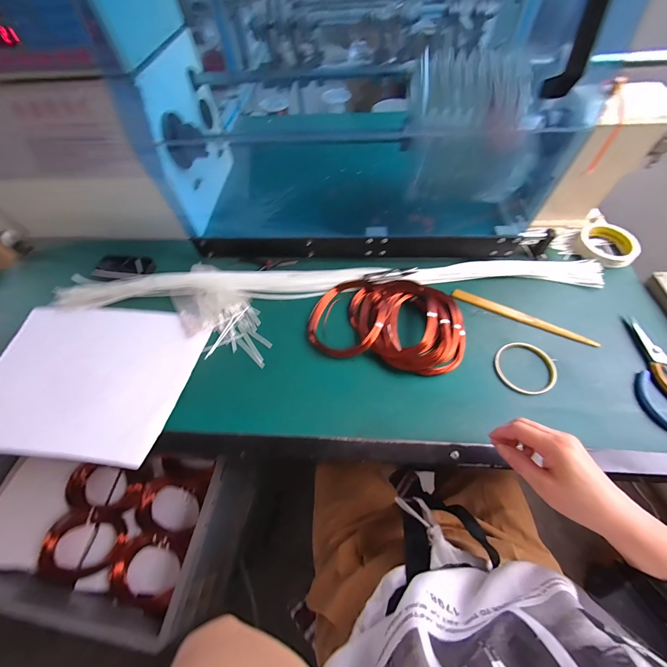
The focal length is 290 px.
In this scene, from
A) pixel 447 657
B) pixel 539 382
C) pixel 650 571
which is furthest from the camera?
pixel 539 382

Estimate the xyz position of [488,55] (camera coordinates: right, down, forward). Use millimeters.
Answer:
(244, -437, 451)

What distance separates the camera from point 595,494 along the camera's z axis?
0.834 feet

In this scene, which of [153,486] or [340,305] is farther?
[153,486]

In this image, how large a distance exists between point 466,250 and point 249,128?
2.695 feet

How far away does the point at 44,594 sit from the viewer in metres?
0.604

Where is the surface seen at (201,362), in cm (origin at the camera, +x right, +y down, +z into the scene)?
(-21.9, 4.9, 47.6)

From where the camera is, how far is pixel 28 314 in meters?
0.548

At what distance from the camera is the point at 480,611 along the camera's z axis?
24.1 centimetres

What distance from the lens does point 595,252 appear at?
0.544 m

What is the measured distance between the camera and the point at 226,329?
50.2 centimetres

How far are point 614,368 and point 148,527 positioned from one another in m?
0.965

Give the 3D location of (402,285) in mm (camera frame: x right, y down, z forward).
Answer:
(121, -84, 502)

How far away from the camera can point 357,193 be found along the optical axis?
0.609 metres

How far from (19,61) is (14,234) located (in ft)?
1.169

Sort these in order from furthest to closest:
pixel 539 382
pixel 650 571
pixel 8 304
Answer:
pixel 8 304 → pixel 539 382 → pixel 650 571

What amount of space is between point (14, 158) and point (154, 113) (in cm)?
30.4

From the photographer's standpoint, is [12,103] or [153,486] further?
[153,486]

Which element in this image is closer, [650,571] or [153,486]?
[650,571]

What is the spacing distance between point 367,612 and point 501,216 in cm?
73.1

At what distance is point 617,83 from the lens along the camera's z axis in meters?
0.437

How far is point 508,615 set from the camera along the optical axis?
0.213 metres

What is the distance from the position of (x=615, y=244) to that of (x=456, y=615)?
70.3 cm
